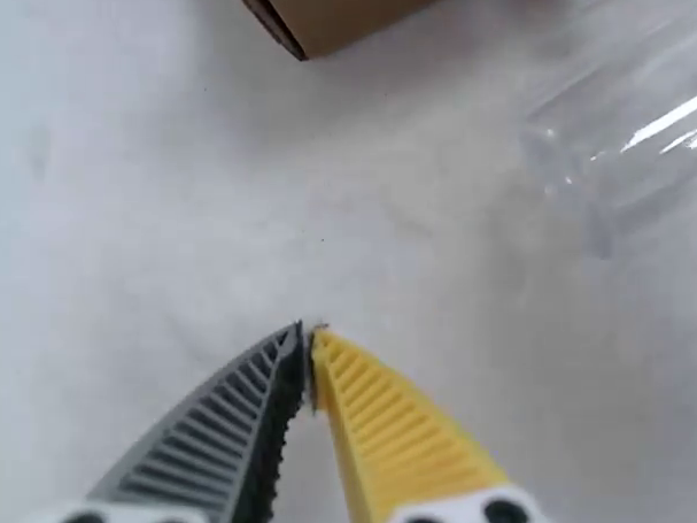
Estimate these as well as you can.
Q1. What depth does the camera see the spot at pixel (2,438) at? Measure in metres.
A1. 0.198 m.

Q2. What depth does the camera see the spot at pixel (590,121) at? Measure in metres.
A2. 0.155 m.

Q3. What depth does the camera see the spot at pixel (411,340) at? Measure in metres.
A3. 0.157 m.

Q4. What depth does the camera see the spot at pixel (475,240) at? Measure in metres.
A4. 0.157 m.

